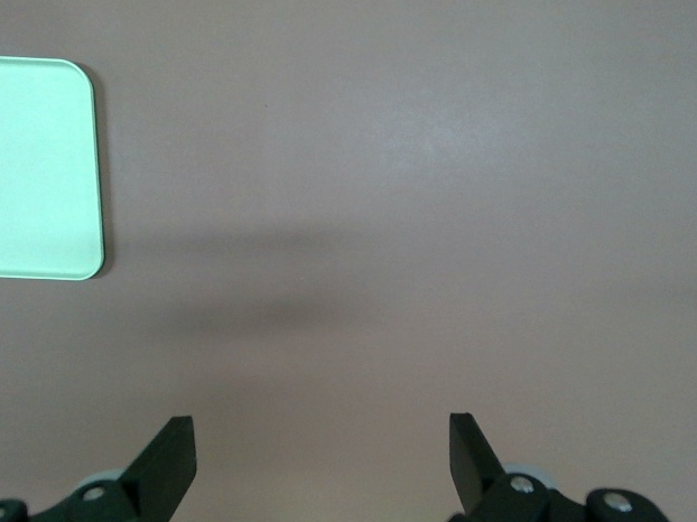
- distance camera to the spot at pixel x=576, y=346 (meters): 0.569
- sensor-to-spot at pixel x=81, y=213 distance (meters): 0.544
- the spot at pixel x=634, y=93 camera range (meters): 0.505
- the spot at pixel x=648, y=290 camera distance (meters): 0.552
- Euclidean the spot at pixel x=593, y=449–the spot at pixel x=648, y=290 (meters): 0.235
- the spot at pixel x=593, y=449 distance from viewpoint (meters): 0.598
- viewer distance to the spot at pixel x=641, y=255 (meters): 0.543
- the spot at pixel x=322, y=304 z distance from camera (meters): 0.565
